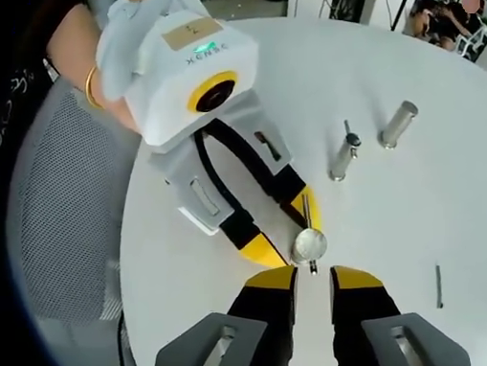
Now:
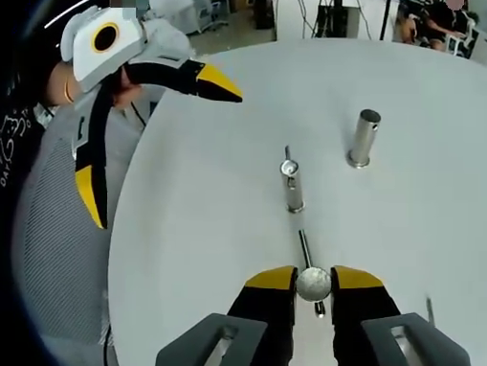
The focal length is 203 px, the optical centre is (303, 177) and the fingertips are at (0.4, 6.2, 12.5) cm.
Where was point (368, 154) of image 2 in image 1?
[397, 138]
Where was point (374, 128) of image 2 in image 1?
[412, 118]
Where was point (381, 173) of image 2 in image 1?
[405, 157]
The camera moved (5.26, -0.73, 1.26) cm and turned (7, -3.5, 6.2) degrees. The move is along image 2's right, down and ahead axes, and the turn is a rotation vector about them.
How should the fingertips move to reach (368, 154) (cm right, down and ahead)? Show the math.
In image 1: (397, 138)
Lens distortion: too large to triangulate
Estimated depth ~ 20.2 cm
Right of the camera ~ 6.8 cm
Down from the camera ~ -2.3 cm
From the fingertips = (right, down, depth) - fingertips = (6.8, -2.3, 20.2) - (0.4, 6.2, 12.5) = (6.4, -8.5, 7.7) cm
If I closed now, would that point be between the fingertips? no
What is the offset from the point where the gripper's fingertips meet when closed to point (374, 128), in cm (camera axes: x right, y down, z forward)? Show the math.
In image 1: (412, 118)
Lens distortion: too large to triangulate
Estimated depth ~ 16.9 cm
Right of the camera ~ 6.3 cm
Down from the camera ~ -4.4 cm
From the fingertips = (right, down, depth) - fingertips = (6.3, -4.4, 16.9) - (0.4, 6.2, 12.5) = (5.9, -10.6, 4.4) cm
If I closed now, would that point be between the fingertips? no
